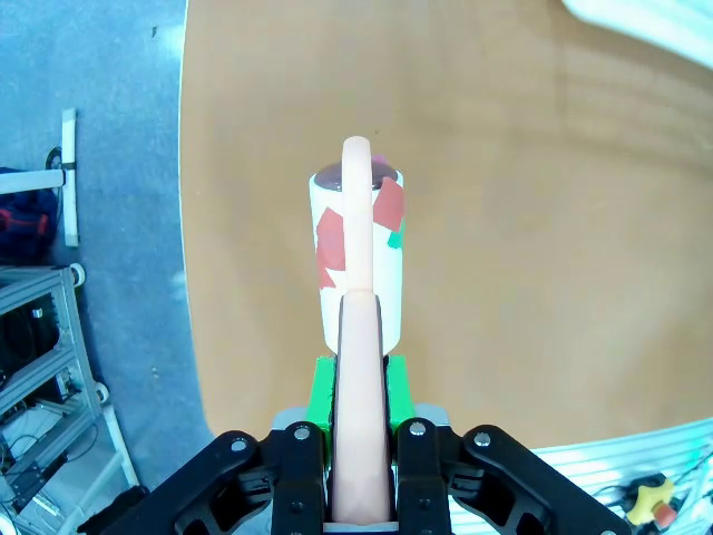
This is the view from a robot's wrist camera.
What's the depth of the surface at (x=539, y=194) in this frame? Tell me briefly.
35.3 centimetres from the camera.
Which one's further back, the surface at (x=162, y=207) or the surface at (x=361, y=478)? Tell me briefly.
Looks like the surface at (x=162, y=207).
Tell me the distance from the viewpoint to the surface at (x=345, y=394). Tell me briefly.
Around 11.4 centimetres.
distance from camera to the surface at (x=430, y=495)? Tell me briefly.
Estimated at 7.8 centimetres.
Give me the range from the camera to the surface at (x=338, y=399). Tell me briefly.
Maybe 11.4 centimetres.
How far away from the viewer does the surface at (x=41, y=103) sit? Tell me briefly.
It's roughly 105.4 centimetres from the lens.
